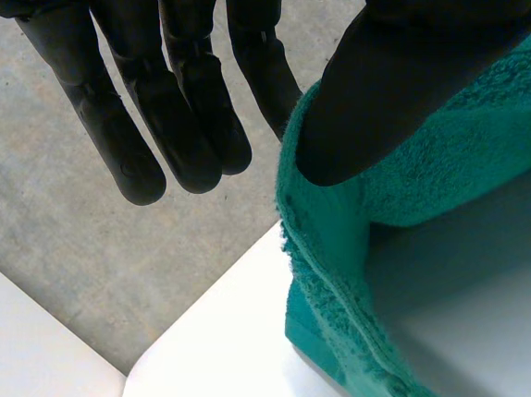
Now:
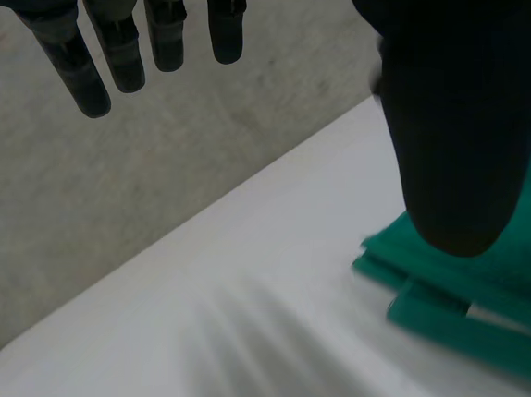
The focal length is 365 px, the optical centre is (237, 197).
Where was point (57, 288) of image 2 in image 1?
[172, 302]
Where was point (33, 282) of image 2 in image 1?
[151, 299]
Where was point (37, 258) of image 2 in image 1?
[150, 276]
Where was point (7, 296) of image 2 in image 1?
[132, 315]
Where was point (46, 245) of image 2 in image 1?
[156, 263]
